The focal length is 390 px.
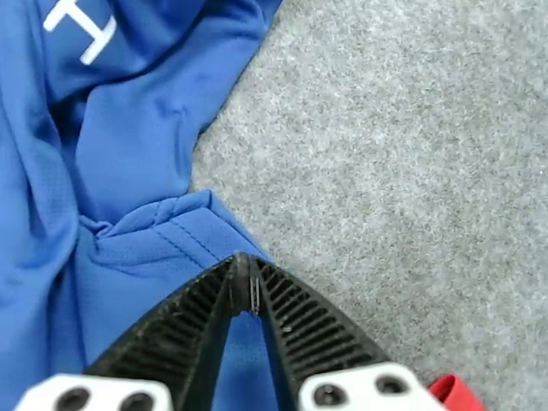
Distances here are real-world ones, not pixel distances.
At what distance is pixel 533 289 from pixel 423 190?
6.6cm

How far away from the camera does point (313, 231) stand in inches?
6.37

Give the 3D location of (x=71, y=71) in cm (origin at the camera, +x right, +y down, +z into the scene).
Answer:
(-6.4, -4.3, 12.9)

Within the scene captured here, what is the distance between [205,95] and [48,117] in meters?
0.06

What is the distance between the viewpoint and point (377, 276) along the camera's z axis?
163 millimetres

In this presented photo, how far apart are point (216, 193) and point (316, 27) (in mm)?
87

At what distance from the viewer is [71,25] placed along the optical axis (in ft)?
0.41

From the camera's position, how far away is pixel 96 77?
136 mm

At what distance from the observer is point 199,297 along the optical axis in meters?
0.11

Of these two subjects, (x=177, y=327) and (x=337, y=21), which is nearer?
(x=177, y=327)

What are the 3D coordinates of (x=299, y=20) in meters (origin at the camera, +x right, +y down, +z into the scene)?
(0.016, -0.080, 0.173)

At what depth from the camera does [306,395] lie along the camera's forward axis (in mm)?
72

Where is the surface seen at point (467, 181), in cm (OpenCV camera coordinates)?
(9.1, -0.9, 17.6)

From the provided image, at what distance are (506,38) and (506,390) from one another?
161mm

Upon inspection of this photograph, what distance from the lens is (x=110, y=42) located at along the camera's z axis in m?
0.13

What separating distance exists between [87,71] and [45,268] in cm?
6.7

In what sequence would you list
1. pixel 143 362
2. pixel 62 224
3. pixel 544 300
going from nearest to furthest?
pixel 143 362 → pixel 62 224 → pixel 544 300

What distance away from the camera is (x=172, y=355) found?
0.09 metres

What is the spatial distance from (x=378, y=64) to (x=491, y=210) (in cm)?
8.3

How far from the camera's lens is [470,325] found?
16.6cm

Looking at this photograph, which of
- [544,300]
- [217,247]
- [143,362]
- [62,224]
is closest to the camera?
[143,362]

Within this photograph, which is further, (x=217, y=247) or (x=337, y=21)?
(x=337, y=21)

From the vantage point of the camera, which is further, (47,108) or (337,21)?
(337,21)
